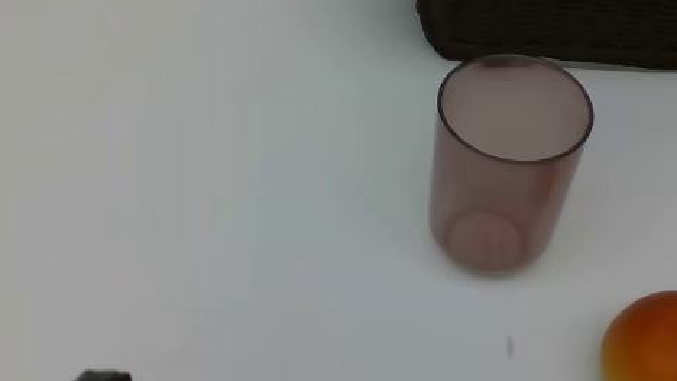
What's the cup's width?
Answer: 0.064 m
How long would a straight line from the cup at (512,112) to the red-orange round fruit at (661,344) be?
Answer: 0.129 m
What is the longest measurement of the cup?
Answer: 0.107 m
